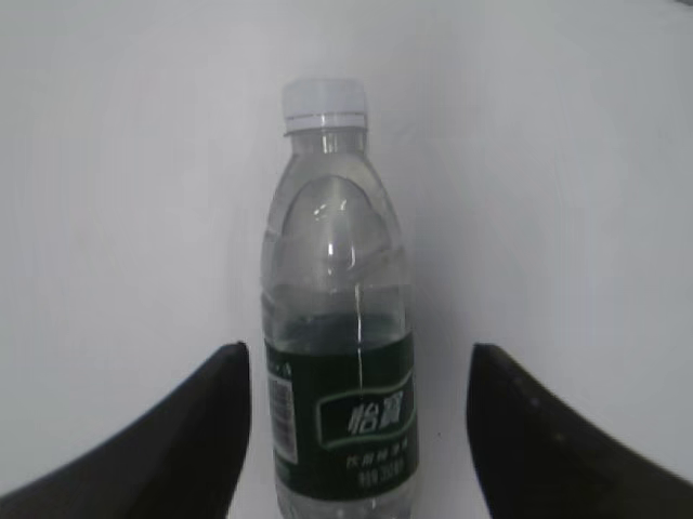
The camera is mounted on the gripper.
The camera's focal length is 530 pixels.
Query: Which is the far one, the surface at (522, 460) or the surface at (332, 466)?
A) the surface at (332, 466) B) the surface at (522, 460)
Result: A
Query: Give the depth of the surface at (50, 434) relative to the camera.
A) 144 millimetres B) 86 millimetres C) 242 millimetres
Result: C
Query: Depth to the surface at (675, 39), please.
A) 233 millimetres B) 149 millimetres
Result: A
